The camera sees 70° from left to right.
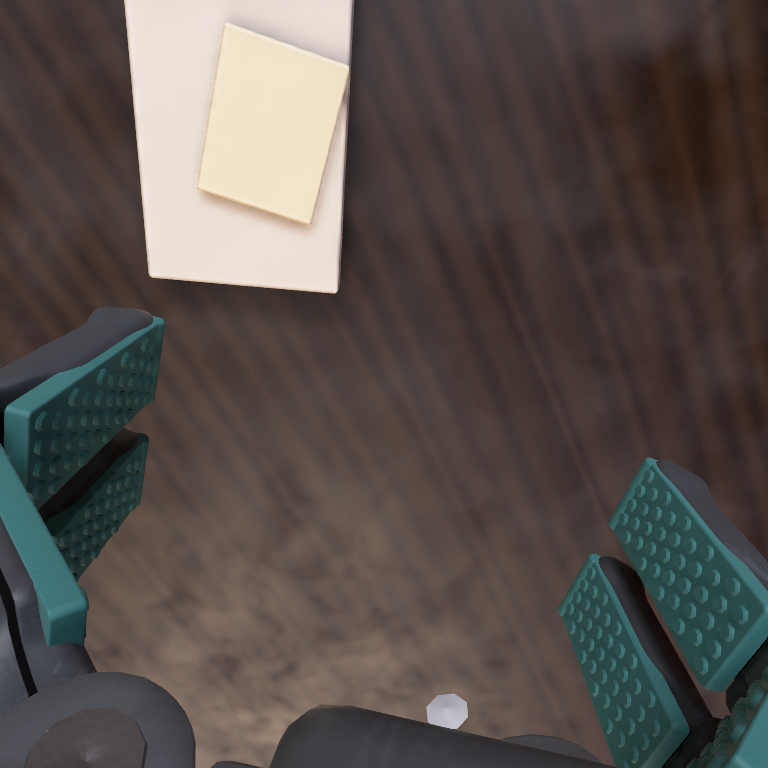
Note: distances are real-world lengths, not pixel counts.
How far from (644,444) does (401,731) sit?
274mm

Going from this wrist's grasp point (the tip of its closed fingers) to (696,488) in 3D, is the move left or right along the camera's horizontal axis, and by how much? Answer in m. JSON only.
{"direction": "right", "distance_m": 0.067}

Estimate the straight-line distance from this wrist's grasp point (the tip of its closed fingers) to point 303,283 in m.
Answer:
0.12

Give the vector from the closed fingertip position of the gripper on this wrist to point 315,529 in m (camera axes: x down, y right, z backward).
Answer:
(0.055, -0.036, -0.160)

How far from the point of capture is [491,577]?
305mm

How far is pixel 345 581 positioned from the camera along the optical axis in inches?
12.15

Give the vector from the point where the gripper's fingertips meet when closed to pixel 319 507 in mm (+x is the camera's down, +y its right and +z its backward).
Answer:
(42, -34, -155)

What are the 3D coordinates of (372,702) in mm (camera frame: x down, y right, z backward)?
(201, -7, -348)

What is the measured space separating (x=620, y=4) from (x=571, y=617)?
0.21m

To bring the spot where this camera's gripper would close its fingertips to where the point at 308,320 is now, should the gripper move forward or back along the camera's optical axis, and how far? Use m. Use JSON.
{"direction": "forward", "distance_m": 0.114}

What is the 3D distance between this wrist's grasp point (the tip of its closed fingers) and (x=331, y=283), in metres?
0.12

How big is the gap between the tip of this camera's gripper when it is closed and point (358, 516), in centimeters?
16.4

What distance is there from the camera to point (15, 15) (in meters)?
0.20

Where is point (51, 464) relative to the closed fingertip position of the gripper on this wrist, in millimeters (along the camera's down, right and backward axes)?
(-10, -53, 46)

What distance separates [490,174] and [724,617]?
0.18 meters

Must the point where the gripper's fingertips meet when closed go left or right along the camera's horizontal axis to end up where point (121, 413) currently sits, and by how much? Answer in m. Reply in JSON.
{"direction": "left", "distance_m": 0.051}

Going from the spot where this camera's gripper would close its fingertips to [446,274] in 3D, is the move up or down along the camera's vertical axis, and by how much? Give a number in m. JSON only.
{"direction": "up", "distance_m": 0.070}

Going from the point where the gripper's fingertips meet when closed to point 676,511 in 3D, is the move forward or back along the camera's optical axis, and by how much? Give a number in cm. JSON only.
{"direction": "back", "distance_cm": 2.0}

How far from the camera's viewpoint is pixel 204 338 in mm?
252

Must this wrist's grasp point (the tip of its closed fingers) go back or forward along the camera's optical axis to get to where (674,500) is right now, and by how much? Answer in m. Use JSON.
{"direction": "back", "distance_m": 0.019}
